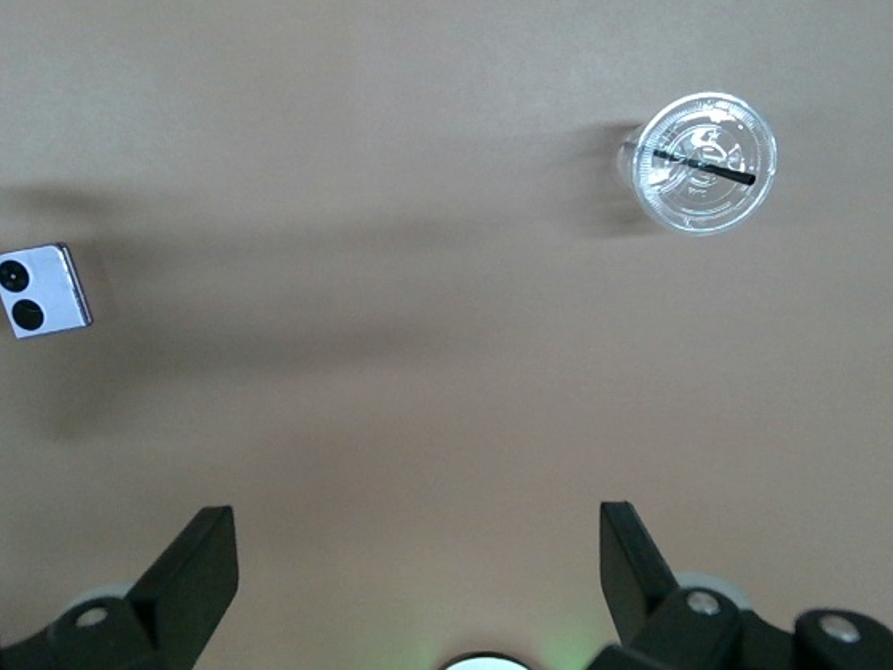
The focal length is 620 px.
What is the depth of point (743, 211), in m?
0.425
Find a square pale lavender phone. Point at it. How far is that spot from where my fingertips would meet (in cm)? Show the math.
Where the fingertips would meet: pixel (418, 514), depth ~ 16.4 cm
Square pale lavender phone: pixel (40, 291), depth ~ 59.6 cm
Forward = object depth - fingertip depth = 59.6 - 16.4 = 43.2 cm
Right of the fingertips ~ -39.6 cm
Down from the fingertips ~ -5.7 cm
Distance = sqrt(forward**2 + right**2 + down**2) = sqrt(43.2**2 + (-39.6)**2 + (-5.7)**2) = 58.9 cm
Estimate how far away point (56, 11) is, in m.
0.551
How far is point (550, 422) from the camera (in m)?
0.621
